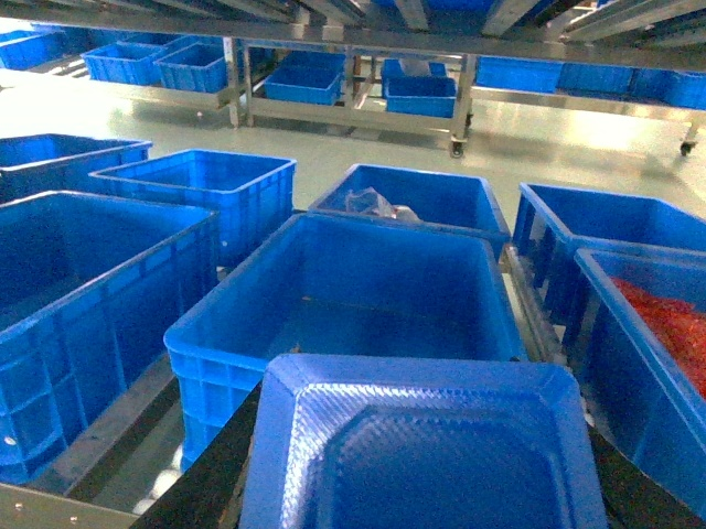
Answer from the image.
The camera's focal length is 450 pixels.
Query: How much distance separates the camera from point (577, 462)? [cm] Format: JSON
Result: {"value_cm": 6.0}
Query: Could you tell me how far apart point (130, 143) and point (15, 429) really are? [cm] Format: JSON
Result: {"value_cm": 105.2}
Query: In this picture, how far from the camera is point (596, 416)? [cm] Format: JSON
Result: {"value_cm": 56.0}
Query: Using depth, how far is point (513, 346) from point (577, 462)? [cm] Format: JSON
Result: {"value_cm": 38.7}
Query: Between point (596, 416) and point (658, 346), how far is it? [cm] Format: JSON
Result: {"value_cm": 16.7}
